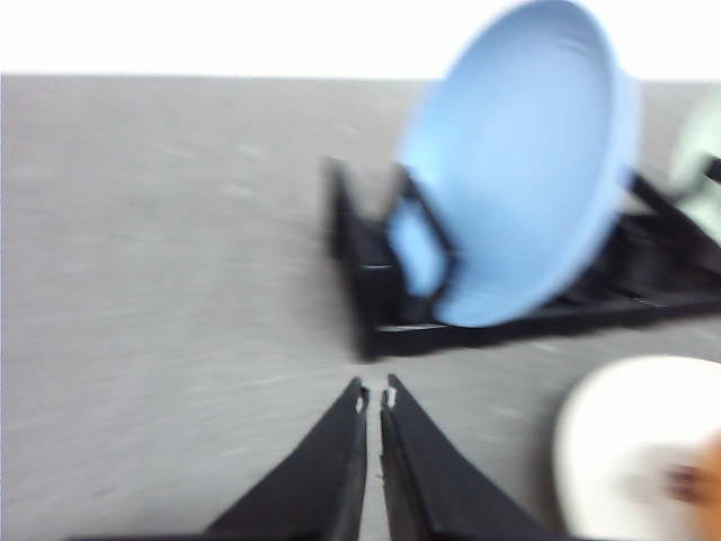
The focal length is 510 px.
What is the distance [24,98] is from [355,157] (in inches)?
14.75

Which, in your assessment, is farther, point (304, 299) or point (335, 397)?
point (304, 299)

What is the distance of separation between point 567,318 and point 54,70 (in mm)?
640

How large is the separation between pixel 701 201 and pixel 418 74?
403mm

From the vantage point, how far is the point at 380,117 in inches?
24.44

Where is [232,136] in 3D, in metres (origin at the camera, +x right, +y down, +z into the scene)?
(-0.151, -0.141, 0.545)

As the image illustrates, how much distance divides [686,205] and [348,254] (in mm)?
330

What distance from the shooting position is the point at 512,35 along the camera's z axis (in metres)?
0.348

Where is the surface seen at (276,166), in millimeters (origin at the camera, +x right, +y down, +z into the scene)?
(-98, -103, 506)

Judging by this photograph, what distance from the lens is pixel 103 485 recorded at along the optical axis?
0.821ft

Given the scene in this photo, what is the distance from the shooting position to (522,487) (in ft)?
0.893

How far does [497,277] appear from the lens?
0.339 m

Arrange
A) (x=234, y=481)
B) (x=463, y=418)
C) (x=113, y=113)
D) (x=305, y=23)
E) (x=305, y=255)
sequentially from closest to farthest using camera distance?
(x=234, y=481)
(x=463, y=418)
(x=305, y=255)
(x=113, y=113)
(x=305, y=23)

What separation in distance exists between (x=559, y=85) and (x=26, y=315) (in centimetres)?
36.9

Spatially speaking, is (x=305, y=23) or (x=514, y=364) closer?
(x=514, y=364)

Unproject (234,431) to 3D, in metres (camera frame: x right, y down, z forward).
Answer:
(-0.076, 0.088, 0.279)

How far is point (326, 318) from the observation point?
35.2cm

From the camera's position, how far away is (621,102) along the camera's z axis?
269 millimetres

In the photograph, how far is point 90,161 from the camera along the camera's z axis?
1.568ft

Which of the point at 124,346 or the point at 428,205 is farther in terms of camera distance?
the point at 428,205

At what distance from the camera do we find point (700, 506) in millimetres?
263

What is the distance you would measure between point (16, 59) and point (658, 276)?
71.3 centimetres

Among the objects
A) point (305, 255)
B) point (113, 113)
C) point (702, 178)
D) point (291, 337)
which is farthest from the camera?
point (113, 113)
